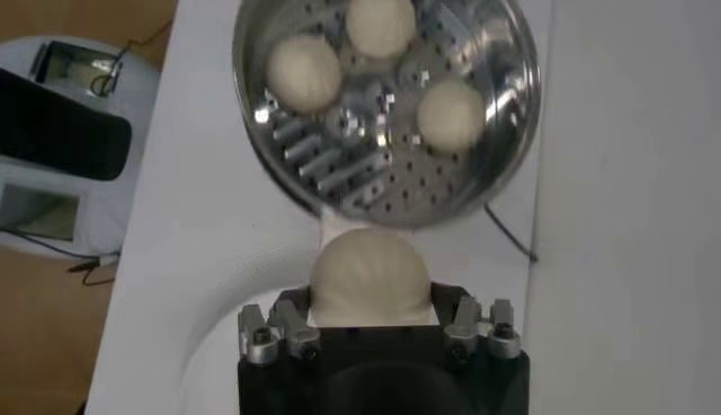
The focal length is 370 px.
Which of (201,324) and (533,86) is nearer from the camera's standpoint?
(533,86)

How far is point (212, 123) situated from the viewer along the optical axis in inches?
20.53

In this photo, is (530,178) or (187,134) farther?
(530,178)

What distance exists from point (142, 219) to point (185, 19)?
290mm

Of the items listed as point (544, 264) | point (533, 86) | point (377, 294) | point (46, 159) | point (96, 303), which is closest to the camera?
point (377, 294)

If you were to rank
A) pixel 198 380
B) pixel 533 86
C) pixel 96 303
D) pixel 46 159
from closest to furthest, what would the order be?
pixel 533 86 → pixel 198 380 → pixel 46 159 → pixel 96 303

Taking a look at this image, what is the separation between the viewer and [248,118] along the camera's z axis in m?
0.31

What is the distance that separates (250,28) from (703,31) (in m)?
0.47

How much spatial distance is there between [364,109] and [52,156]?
0.82m

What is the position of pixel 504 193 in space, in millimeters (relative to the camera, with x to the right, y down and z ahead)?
(226, -33, 593)

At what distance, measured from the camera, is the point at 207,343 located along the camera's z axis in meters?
0.47

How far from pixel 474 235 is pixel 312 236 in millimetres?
251

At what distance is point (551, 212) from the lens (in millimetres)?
592

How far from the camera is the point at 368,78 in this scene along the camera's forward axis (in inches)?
16.19

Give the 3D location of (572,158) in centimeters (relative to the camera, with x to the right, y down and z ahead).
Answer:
(32.3, -8.6, 56.8)

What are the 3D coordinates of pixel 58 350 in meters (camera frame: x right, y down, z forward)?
(-0.898, 0.400, 1.081)

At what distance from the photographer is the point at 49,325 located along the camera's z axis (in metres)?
1.08

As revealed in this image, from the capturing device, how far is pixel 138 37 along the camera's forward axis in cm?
120.2

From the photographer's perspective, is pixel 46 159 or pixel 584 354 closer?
pixel 584 354

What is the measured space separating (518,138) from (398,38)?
6.40 inches

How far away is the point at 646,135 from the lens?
0.44 metres

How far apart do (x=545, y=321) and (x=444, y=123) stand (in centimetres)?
35.9

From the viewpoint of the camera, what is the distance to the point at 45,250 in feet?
3.09
